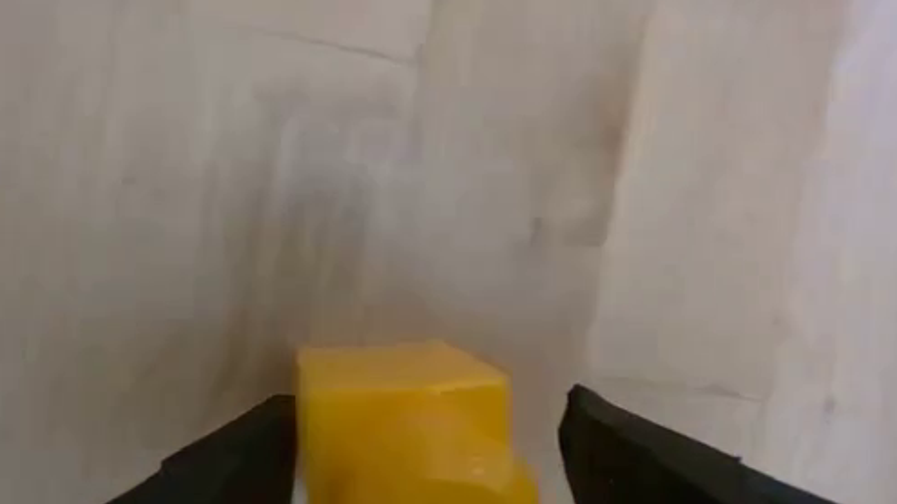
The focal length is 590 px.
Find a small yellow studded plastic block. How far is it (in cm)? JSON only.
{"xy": [423, 492], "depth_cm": 7.9}
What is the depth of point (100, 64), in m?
0.10
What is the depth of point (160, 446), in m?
0.12
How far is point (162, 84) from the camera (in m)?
0.11
